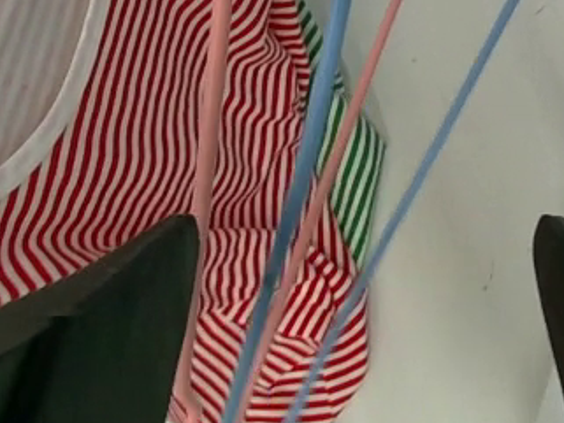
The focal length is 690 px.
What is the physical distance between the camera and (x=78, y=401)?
96 mm

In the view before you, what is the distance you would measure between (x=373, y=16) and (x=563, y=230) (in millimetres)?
498

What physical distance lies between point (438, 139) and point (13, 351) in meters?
0.486

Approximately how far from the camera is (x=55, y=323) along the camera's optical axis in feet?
0.306

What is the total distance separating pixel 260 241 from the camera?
0.488 meters

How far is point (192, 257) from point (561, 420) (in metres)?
0.392

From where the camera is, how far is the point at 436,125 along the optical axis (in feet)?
1.804

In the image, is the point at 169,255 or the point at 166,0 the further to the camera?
the point at 166,0

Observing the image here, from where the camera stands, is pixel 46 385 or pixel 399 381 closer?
pixel 46 385

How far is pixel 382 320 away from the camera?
53.6 cm

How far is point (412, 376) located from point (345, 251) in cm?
10.5

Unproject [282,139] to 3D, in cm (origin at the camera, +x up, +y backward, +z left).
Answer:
(5.3, -50.6, -0.1)

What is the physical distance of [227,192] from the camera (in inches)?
18.72

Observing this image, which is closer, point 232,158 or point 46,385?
point 46,385

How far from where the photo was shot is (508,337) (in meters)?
0.499

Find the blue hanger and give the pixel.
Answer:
(325, 72)

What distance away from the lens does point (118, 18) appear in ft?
1.226

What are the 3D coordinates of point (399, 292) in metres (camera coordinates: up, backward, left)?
(-0.062, -0.535, -0.092)
